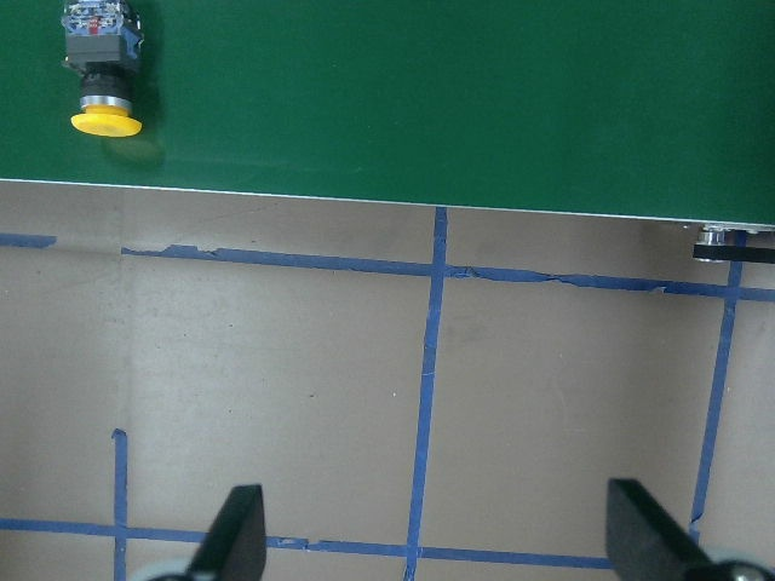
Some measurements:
- For alignment with the yellow-capped button seen at (101,120), how much vertical motion in the tool frame does the gripper need (cm)? Leave out the unit. Use signs: + is down.
= -14.0
- How far is the yellow-capped button seen at (101,120) beyond where the jaws currently end, along the gripper axis (cm)? Leave out the unit.
= 19.6
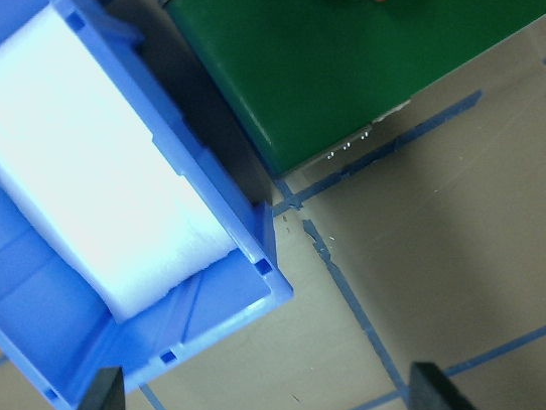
- For alignment with the green conveyor belt seen at (309,60), how much vertical motion in the tool frame does the gripper need (cm)? Leave out the unit. Use signs: + is down.
= -14.1
- How far is the green conveyor belt seen at (309,60) beyond where the jaws currently end, along the gripper axis (cm)? Leave out the unit.
= 18.6
